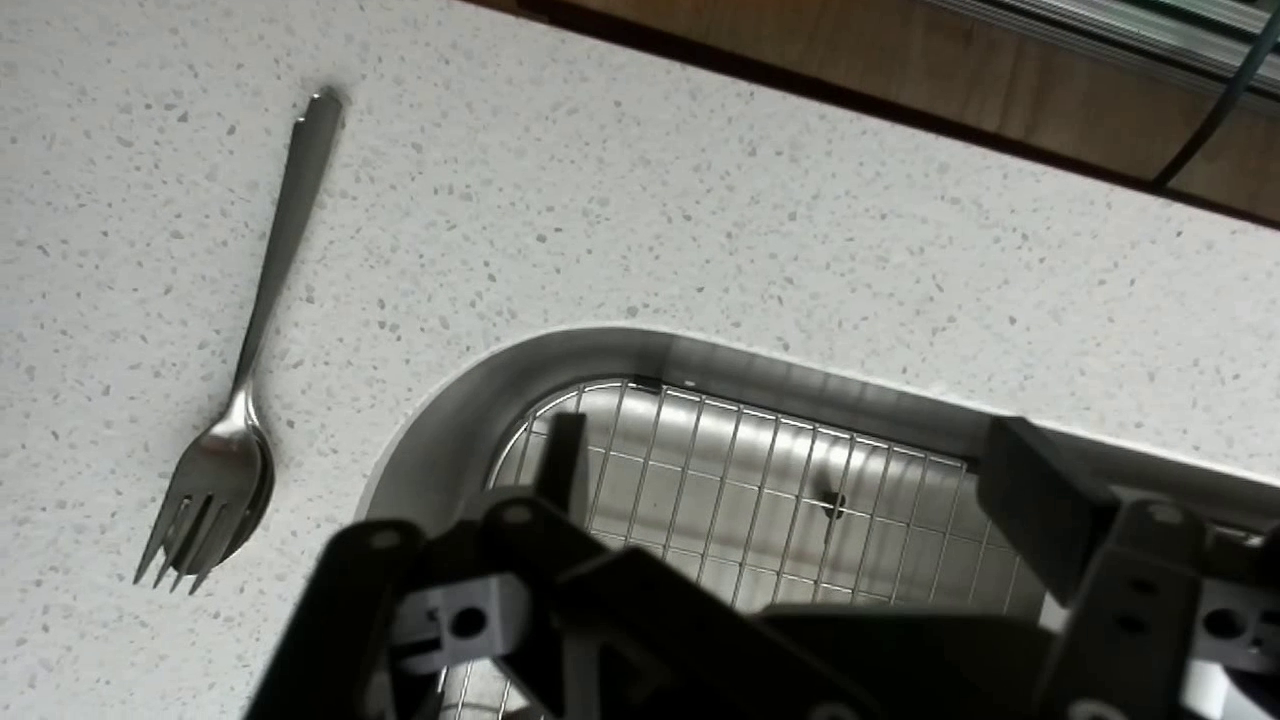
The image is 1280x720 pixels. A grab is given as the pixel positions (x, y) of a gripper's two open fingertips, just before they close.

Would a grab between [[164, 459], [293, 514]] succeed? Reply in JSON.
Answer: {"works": true}

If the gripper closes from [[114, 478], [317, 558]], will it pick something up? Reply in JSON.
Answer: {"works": true}

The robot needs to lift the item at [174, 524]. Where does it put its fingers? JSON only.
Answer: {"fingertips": [[144, 478], [292, 542]]}

